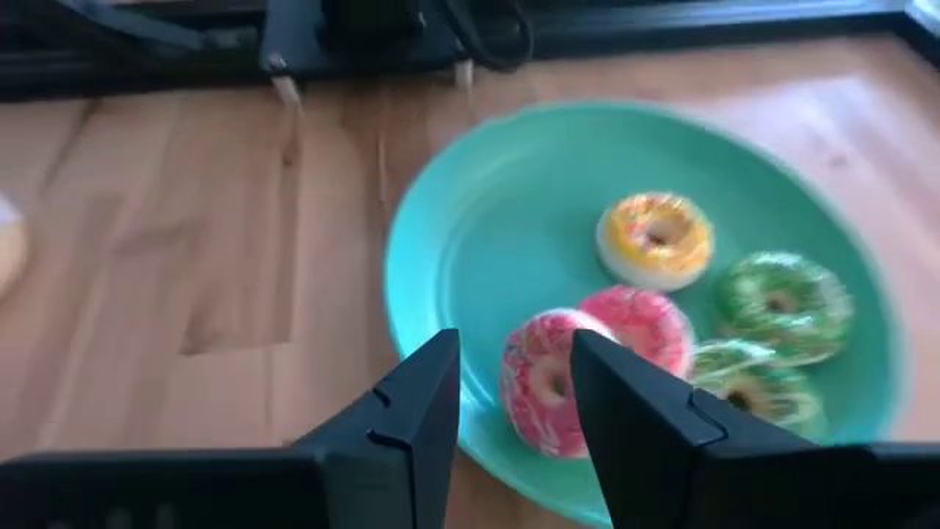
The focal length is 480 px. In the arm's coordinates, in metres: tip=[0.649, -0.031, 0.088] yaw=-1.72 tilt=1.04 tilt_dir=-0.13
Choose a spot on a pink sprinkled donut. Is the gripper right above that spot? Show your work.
Pink sprinkled donut: at (536, 388)
Where the gripper would land: (515, 446)
Gap right in the picture ~ 0.007 m
Gap up in the picture ~ 0.015 m
Picture right, in the arm's axes = (cos(yaw), sin(yaw)) = (cos(-1.72), sin(-1.72)) = (-0.149, -0.989)
Picture up, in the arm's axes = (-sin(yaw), cos(yaw)) = (0.989, -0.149)
Move = gap right * picture right + gap up * picture up = 0.007 * (-0.149, -0.989) + 0.015 * (0.989, -0.149) = (0.014, -0.009) m
Target = tip + move = (0.649, -0.031) + (0.014, -0.009) = (0.663, -0.040) m
Distance to move = sqrt(0.014**2 + (-0.009)**2) = 0.017 m
Lined up (within 0.02 m)? 0.017 < 0.02, so yes
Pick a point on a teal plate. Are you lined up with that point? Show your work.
Teal plate: at (491, 257)
Where the gripper would land: (515, 446)
Gap right in the picture ~ -0.007 m
Gap up in the picture ~ 0.086 m
Picture right, in the arm's axes = (cos(yaw), sin(yaw)) = (cos(-1.72), sin(-1.72)) = (-0.149, -0.989)
Picture up, in the arm's axes = (-sin(yaw), cos(yaw)) = (0.989, -0.149)
Move = gap right * picture right + gap up * picture up = -0.007 * (-0.149, -0.989) + 0.086 * (0.989, -0.149) = (0.086, -0.006) m
Target = tip + move = (0.649, -0.031) + (0.086, -0.006) = (0.735, -0.037) m
Distance to move = sqrt(0.086**2 + (-0.006)**2) = 0.086 m
Lined up (within 0.02 m)? 0.086 >= 0.02, so no
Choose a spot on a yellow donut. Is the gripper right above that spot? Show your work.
Yellow donut: at (654, 228)
Where the gripper would land: (515, 446)
Gap right in the picture ~ 0.063 m
Gap up in the picture ~ 0.089 m
Picture right, in the arm's axes = (cos(yaw), sin(yaw)) = (cos(-1.72), sin(-1.72)) = (-0.149, -0.989)
Picture up, in the arm's axes = (-sin(yaw), cos(yaw)) = (0.989, -0.149)
Move = gap right * picture right + gap up * picture up = 0.063 * (-0.149, -0.989) + 0.089 * (0.989, -0.149) = (0.079, -0.076) m
Target = tip + move = (0.649, -0.031) + (0.079, -0.076) = (0.728, -0.107) m
Distance to move = sqrt(0.079**2 + (-0.076)**2) = 0.110 m
Lined up (within 0.02 m)? 0.110 >= 0.02, so no
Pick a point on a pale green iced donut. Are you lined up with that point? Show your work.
Pale green iced donut: at (785, 301)
Where the gripper would land: (515, 446)
Gap right in the picture ~ 0.111 m
Gap up in the picture ~ 0.056 m
Picture right, in the arm's axes = (cos(yaw), sin(yaw)) = (cos(-1.72), sin(-1.72)) = (-0.149, -0.989)
Picture up, in the arm's axes = (-sin(yaw), cos(yaw)) = (0.989, -0.149)
Move = gap right * picture right + gap up * picture up = 0.111 * (-0.149, -0.989) + 0.056 * (0.989, -0.149) = (0.039, -0.118) m
Target = tip + move = (0.649, -0.031) + (0.039, -0.118) = (0.688, -0.149) m
Distance to move = sqrt(0.039**2 + (-0.118)**2) = 0.124 m
Lined up (within 0.02 m)? 0.124 >= 0.02, so no
